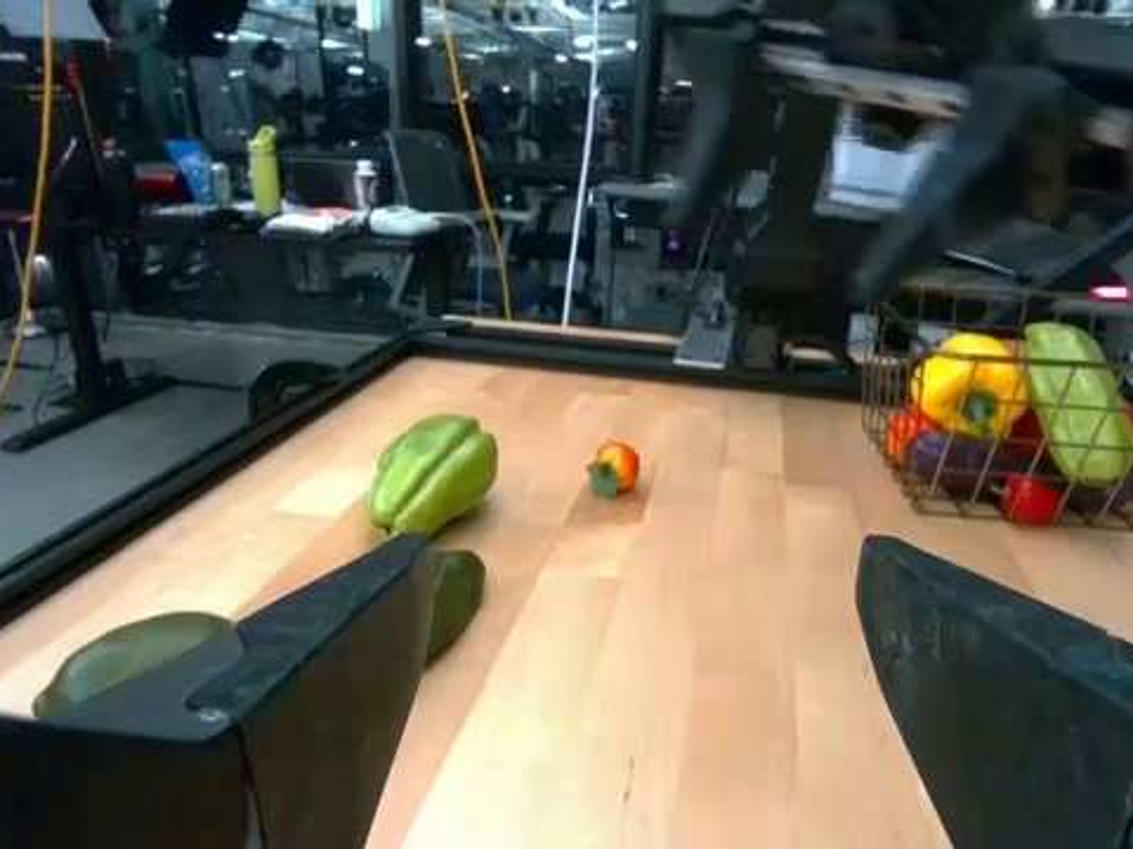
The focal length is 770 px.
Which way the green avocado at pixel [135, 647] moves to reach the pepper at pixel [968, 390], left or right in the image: right.
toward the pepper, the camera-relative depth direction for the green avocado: farther
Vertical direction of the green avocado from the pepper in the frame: down
